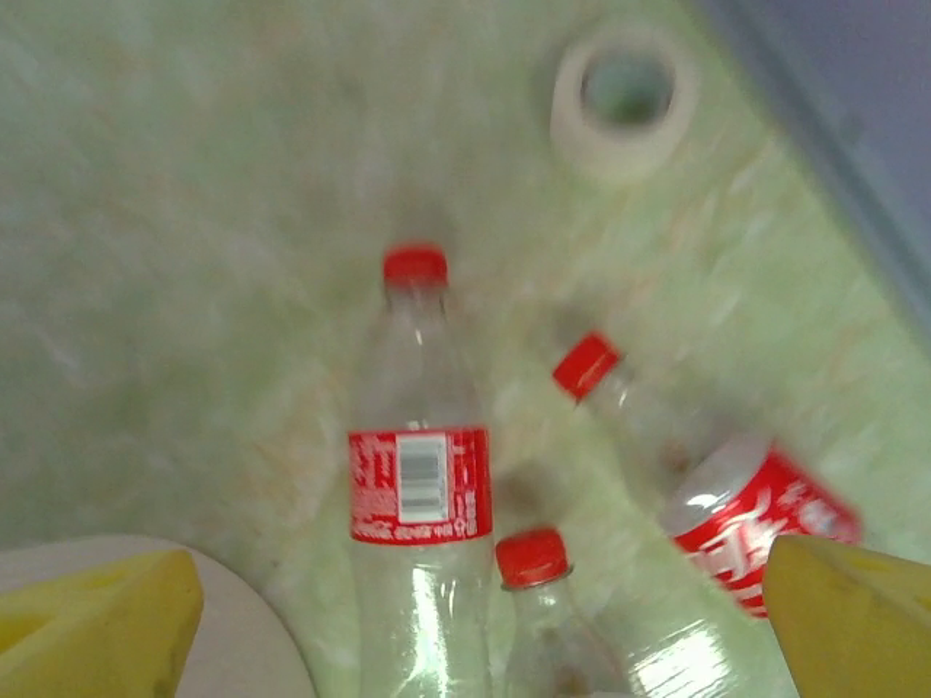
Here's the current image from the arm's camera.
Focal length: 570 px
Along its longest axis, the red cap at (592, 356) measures 2.8 centimeters.
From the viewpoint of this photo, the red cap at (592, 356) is 24.4 centimeters away.
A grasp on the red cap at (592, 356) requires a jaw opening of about 1.8 centimeters.
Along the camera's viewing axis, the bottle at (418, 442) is 22.8 centimeters out.
